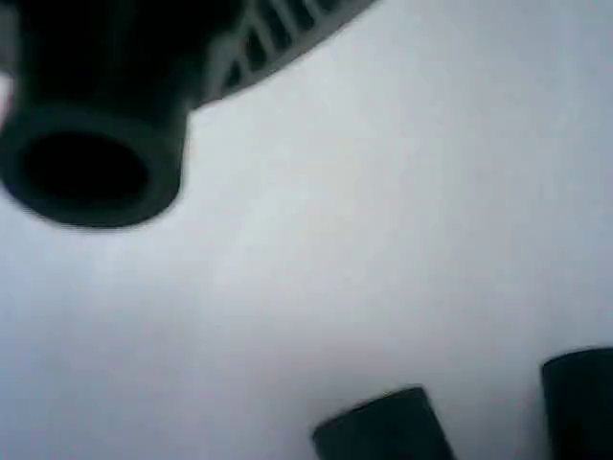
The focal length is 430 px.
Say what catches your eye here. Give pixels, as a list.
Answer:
- black sleeve [91,163]

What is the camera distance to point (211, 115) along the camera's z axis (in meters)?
0.164

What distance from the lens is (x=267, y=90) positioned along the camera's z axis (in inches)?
6.29

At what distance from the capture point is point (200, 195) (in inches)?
6.91

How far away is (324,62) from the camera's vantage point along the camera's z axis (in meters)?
0.156

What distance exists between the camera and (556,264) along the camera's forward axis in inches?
7.11

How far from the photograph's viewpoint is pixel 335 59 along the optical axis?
0.156 meters

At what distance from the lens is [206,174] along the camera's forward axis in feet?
0.566

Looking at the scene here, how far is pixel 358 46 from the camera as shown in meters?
0.154
